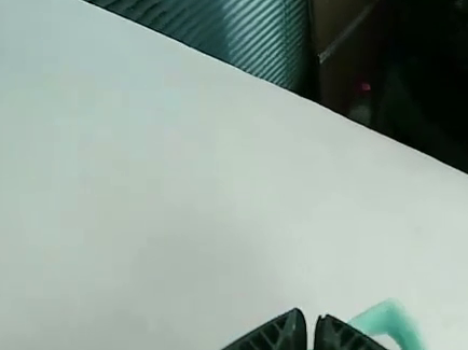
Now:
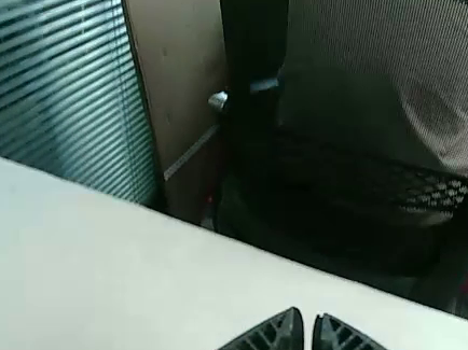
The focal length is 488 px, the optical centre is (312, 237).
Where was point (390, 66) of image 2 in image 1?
out of view
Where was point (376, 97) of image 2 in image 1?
out of view
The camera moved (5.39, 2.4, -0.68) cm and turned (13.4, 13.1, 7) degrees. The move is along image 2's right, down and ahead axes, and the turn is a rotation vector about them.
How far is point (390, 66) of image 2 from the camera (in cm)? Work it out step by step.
Match in image 1: out of view, so can't triangulate
Estimated depth ≈ 59.6 cm
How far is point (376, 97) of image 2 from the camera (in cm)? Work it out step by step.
Match in image 1: out of view, so can't triangulate
Estimated depth ≈ 63.3 cm
